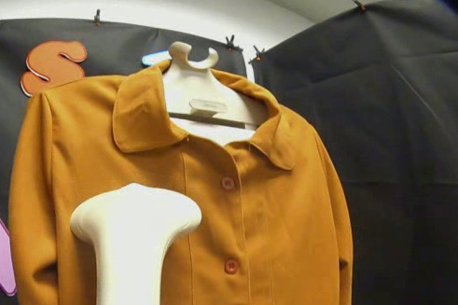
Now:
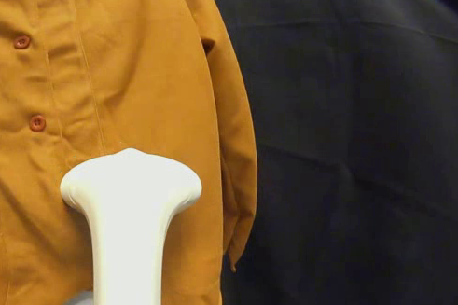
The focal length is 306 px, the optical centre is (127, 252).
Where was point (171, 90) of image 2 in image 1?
[316, 303]
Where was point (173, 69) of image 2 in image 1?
[321, 286]
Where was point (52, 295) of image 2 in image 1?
out of view
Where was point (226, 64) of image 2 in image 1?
[346, 272]
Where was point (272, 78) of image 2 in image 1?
hidden
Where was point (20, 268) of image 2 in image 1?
out of view
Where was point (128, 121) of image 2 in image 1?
out of view
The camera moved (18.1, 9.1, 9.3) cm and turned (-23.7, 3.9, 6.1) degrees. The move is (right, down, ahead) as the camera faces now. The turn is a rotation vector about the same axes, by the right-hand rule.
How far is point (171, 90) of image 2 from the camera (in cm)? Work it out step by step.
Match in image 1: (316, 303)
Lens distortion: too large to triangulate
Estimated depth ≈ 26.4 cm
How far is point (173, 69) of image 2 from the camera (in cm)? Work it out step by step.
Match in image 1: (321, 286)
Lens distortion: too large to triangulate
Estimated depth ≈ 25.4 cm
